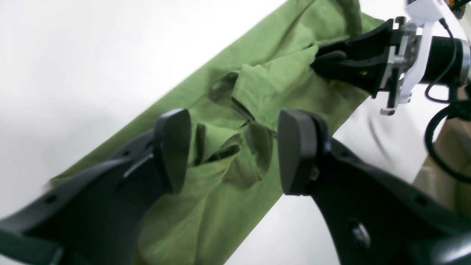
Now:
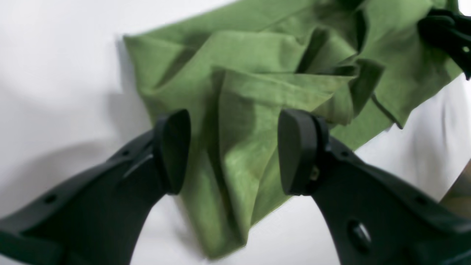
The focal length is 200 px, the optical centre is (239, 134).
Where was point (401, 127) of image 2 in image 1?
hidden
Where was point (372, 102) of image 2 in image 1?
hidden
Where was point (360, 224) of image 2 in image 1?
on the gripper
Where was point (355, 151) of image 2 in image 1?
hidden
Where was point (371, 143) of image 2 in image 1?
hidden
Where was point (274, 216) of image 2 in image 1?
out of view
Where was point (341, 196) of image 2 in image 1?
on the gripper
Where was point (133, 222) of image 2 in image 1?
on the gripper
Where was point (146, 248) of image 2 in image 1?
out of view
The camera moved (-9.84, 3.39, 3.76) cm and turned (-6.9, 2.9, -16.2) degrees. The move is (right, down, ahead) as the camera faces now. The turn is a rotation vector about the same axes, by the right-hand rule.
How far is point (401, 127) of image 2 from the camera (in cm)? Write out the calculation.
In image 1: hidden, so can't triangulate
Estimated depth ≈ 22.5 cm
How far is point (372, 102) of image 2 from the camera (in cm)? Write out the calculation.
In image 1: hidden, so can't triangulate
Estimated depth ≈ 21.3 cm
